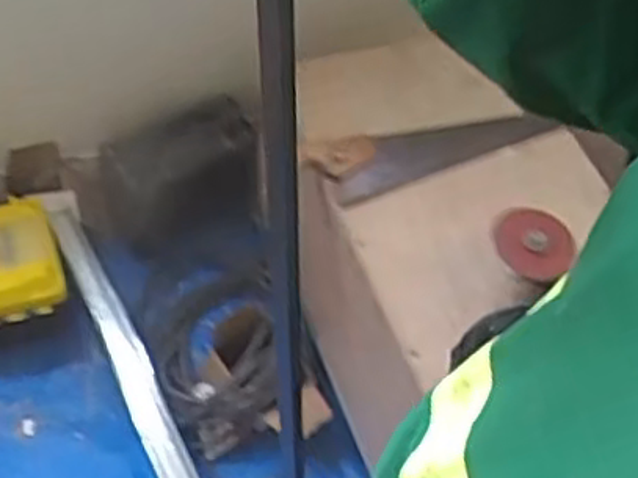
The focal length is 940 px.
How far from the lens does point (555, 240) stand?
118.3 cm

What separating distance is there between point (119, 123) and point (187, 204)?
0.27m

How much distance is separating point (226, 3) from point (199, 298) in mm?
529

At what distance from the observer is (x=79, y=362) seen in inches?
59.97

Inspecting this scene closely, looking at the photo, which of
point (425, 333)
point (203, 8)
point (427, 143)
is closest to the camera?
point (425, 333)

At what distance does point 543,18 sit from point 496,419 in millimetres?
193

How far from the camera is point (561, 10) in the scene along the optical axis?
458 millimetres

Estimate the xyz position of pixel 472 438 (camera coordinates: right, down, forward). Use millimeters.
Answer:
(62, 81, 399)

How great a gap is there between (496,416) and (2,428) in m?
1.22

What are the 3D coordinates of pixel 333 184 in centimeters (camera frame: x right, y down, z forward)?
(1.8, -7.4, 126.5)

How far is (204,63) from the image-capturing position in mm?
1737

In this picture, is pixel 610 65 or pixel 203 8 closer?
pixel 610 65

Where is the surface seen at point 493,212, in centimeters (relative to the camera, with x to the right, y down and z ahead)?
(22.9, -3.6, 127.9)

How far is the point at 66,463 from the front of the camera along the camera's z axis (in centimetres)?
144.9

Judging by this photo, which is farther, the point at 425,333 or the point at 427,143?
the point at 427,143

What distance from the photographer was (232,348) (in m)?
1.47

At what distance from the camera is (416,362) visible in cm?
114.6

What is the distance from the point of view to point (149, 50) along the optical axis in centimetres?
166.1

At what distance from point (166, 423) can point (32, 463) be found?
0.22m

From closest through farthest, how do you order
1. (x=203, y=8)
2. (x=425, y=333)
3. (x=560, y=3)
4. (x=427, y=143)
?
(x=560, y=3), (x=425, y=333), (x=427, y=143), (x=203, y=8)

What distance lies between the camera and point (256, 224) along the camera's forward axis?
1.67 metres

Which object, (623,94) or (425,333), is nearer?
(623,94)

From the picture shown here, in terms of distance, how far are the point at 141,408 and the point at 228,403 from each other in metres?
0.16
